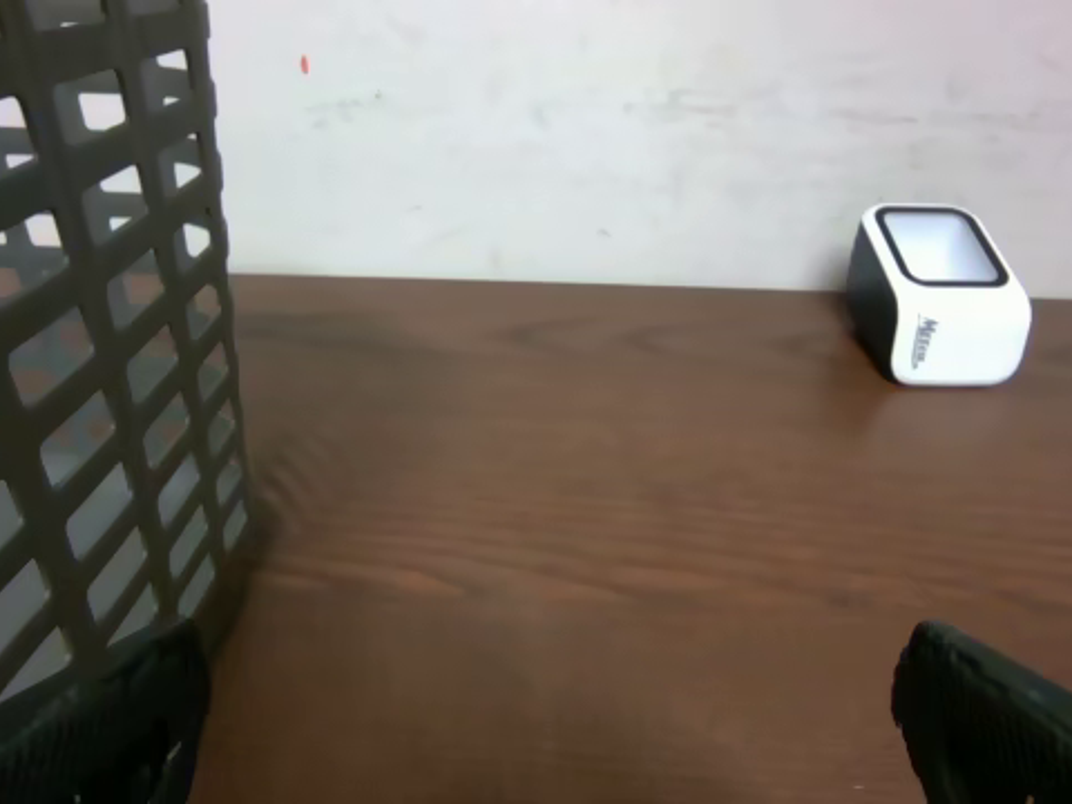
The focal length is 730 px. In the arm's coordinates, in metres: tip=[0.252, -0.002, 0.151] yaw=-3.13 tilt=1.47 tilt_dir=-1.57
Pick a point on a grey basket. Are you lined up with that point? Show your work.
Grey basket: at (39, 501)
Spot straight below the gripper: below the picture
Error right in the picture ≈ -0.113 m
Error up in the picture ≈ 0.064 m
Picture right, in the arm's axes = (cos(yaw), sin(yaw)) = (cos(-3.13), sin(-3.13)) = (-1.000, -0.012)
Picture up, in the arm's axes = (-sin(yaw), cos(yaw)) = (0.012, -1.000)
Move = error right · picture right + error up · picture up = -0.113 · (-1.000, -0.012) + 0.064 · (0.012, -1.000) = (0.114, -0.063) m
Target = tip + move = (0.252, -0.002) + (0.114, -0.063) = (0.366, -0.065) m
Distance to move = √(0.114² + (-0.063)²) = 0.130 m
Lined up (within 0.02 m)? 0.130 ≥ 0.02, so no
